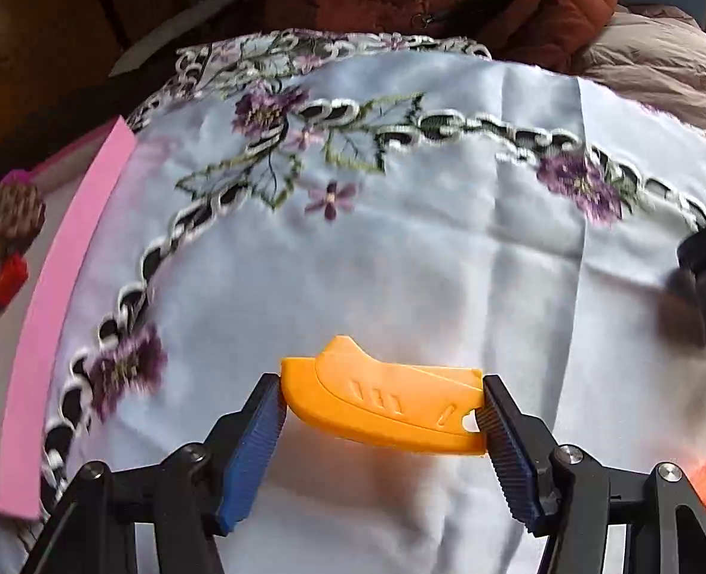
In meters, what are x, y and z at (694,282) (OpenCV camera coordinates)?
(0.196, -0.002, 0.143)

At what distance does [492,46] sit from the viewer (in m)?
0.39

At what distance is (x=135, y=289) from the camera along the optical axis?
18.9 cm

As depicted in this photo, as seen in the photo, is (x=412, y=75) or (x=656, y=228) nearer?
(x=656, y=228)

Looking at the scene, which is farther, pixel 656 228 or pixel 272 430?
pixel 656 228

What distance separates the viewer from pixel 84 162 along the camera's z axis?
0.854 feet

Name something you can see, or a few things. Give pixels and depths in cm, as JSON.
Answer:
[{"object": "floral cloth", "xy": [442, 236], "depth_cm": 17.5}]

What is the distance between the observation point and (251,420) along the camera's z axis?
91 mm

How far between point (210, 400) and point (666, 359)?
21.6 cm

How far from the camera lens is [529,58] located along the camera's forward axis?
0.37m

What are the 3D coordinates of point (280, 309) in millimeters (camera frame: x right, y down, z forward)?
(-33, 10, 165)

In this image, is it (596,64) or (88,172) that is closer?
(88,172)

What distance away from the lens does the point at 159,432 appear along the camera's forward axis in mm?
139

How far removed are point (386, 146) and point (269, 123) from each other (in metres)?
0.09

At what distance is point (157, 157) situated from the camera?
0.24 meters

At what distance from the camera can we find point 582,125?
0.21 m

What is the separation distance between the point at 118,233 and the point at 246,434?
0.20 meters

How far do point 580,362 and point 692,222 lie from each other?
0.473ft
